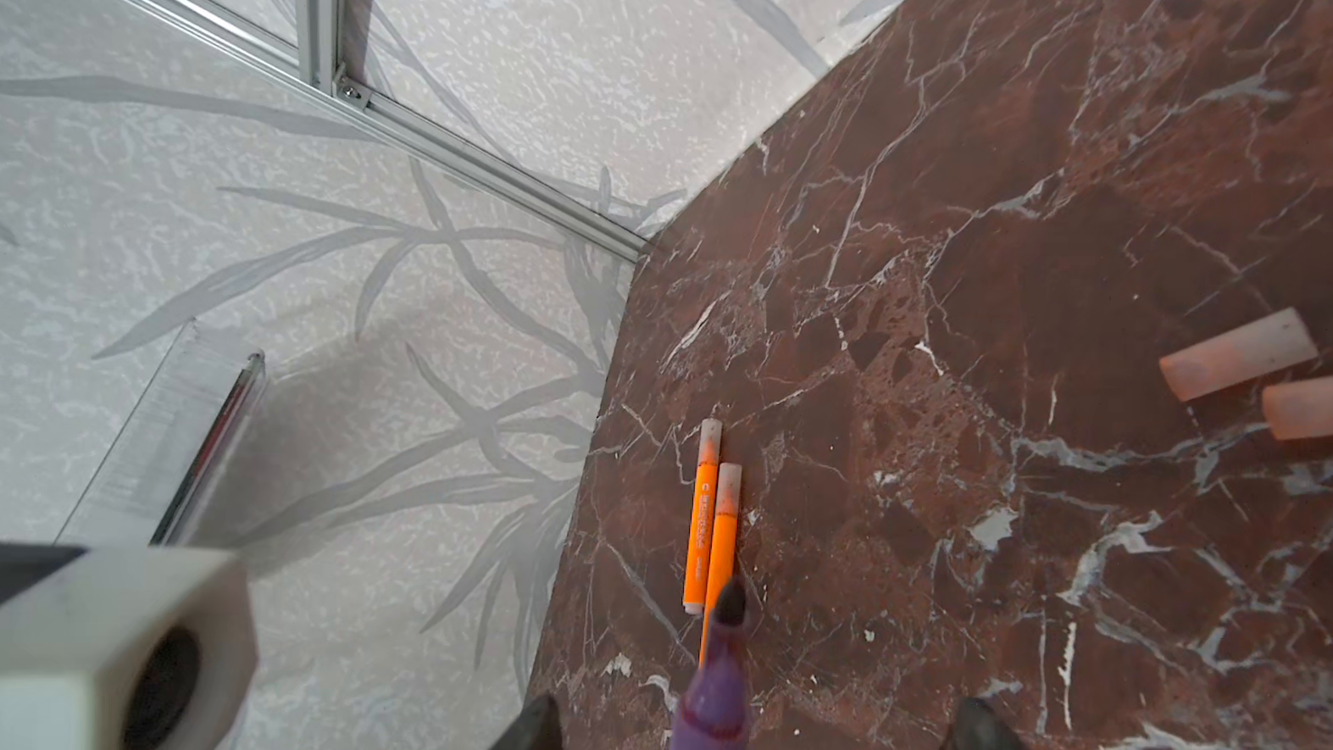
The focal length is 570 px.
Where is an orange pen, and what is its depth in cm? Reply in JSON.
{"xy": [698, 548], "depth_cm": 39.7}
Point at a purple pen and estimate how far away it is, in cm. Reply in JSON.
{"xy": [710, 721], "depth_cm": 10.2}
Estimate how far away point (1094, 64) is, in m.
0.27
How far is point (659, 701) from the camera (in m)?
0.40
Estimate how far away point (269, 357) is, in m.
0.59
